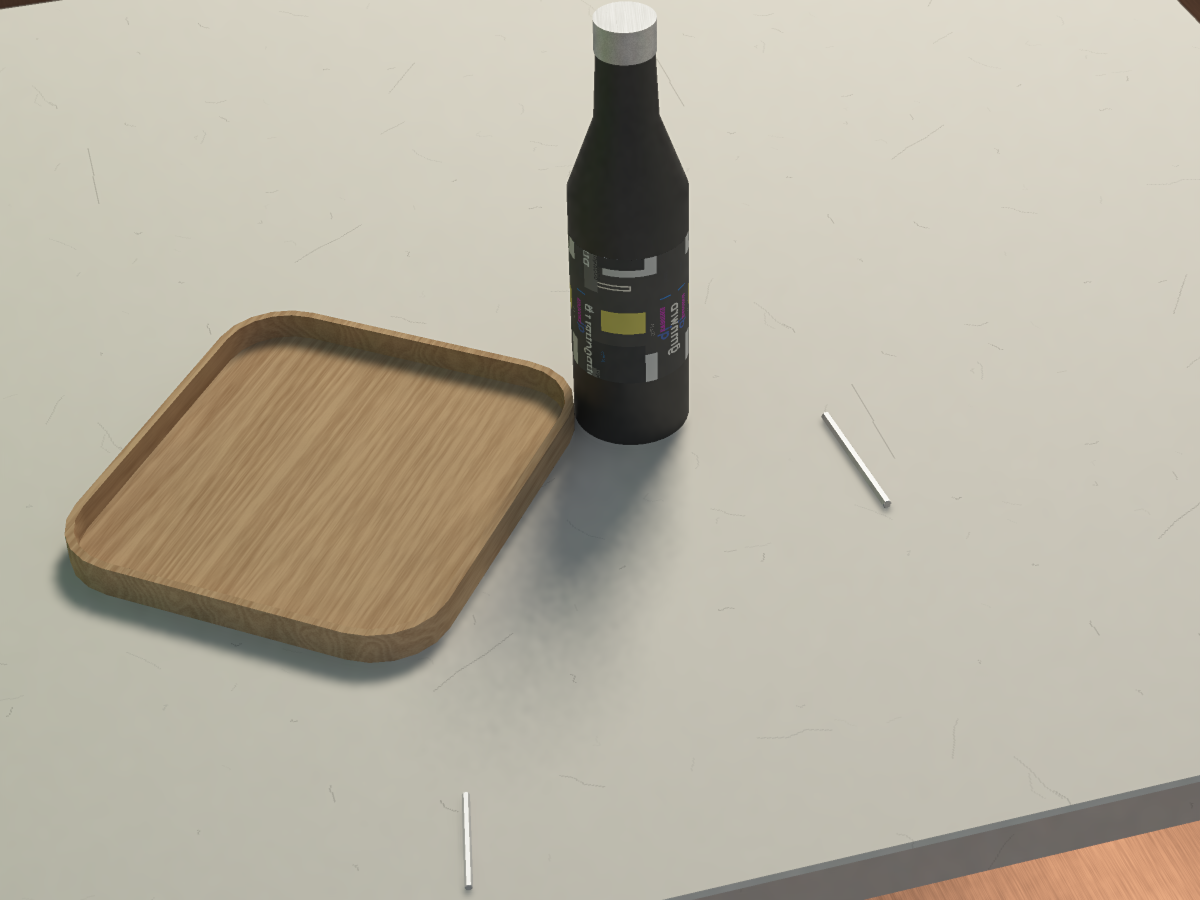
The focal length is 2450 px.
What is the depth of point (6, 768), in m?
1.089
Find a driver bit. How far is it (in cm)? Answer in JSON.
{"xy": [467, 841], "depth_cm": 104.5}
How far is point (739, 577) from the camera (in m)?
1.176
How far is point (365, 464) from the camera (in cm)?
124.5
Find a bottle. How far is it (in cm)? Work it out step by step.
Location: (628, 245)
Endpoints: (568, 223), (688, 223)
Apparent span = 688 - 568 = 120 px
Real span ≈ 5.8 cm
Depth = focal length × real span / apparent span = 2450 × 5.8 / 120 = 118.4 cm
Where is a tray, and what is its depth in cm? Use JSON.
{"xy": [324, 485], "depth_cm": 123.3}
